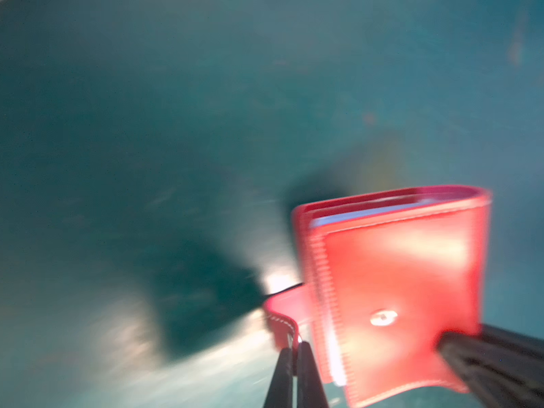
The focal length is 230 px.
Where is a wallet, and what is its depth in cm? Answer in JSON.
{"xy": [393, 250], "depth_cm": 9.3}
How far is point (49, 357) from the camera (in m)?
0.088
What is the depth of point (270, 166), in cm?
10.8
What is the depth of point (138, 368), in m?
0.100
